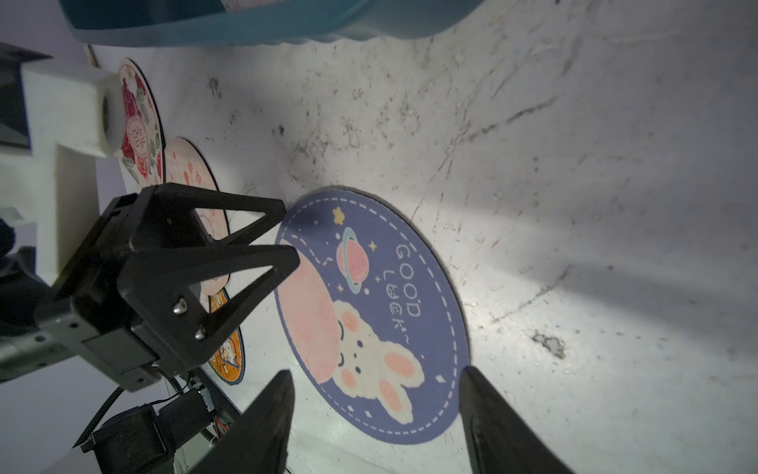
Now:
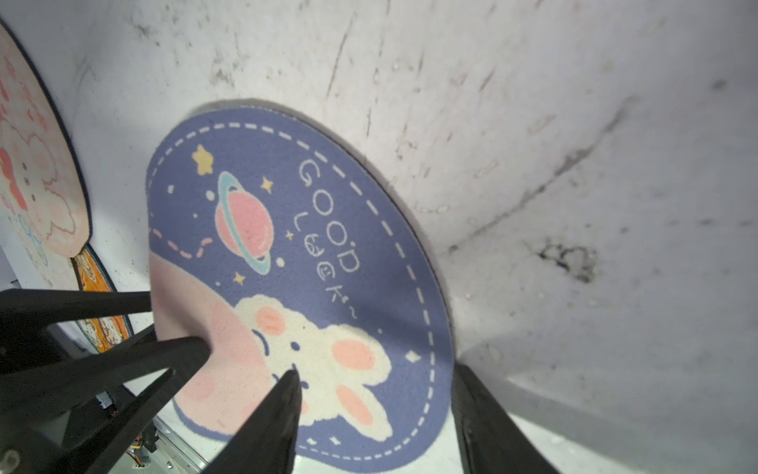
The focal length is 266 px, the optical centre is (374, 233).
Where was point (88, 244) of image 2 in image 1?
[225, 287]
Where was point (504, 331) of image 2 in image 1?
[515, 383]
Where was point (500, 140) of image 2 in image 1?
[504, 273]
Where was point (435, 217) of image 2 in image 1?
[469, 308]
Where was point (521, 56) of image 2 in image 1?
[512, 236]
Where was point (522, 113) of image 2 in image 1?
[515, 262]
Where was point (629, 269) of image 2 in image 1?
[583, 354]
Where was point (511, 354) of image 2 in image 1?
[521, 398]
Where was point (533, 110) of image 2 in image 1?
[521, 262]
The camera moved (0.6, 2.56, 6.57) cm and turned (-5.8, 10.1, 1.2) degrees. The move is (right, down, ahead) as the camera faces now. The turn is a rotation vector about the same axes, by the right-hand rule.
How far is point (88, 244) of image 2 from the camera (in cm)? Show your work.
Match in image 1: (225, 287)
Lens distortion: small
Corrected for the turn = (225, 287) rotated by (5.8, -10.1, -1.2) degrees = (160, 268)
Shift in x = 160 - 88 = 72 px
Pixels from centre = 160 - 374 = -214 px
Depth = (focal length · move right - pixels from centre · move ahead) / shift = (266 · 0.6 - (-214) · 6.57) / 72 = (159.6 - (-1405.98)) / 72 = 1565.58 / 72 = 21.7 cm
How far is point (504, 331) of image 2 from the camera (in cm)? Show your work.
Match in image 1: (515, 383)
Lens distortion: small, but non-square pixels can throw off triangulation
Depth ≈ 8.4 cm
